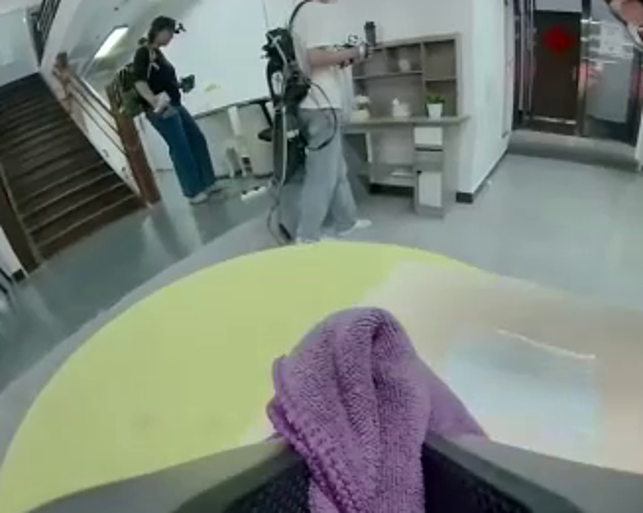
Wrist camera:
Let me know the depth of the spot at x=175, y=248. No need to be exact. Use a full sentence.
The photo places the spot at x=175, y=248 at a depth of 1.8 meters.

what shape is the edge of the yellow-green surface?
Curved, like a round tabletop

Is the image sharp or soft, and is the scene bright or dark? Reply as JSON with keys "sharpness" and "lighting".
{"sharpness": "soft", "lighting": "bright"}

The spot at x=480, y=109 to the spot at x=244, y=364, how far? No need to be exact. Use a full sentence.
The real-world distance between the spot at x=480, y=109 and the spot at x=244, y=364 is approximately 2.6 meters.

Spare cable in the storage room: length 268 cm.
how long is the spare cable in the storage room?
The spare cable is 268 cm long.

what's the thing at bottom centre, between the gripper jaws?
It's a purple cloth that looks like a towel.

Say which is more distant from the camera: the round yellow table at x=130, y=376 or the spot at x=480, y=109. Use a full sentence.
Ranking the round yellow table at x=130, y=376 and the spot at x=480, y=109 by depth, the farther comes out as the spot at x=480, y=109.

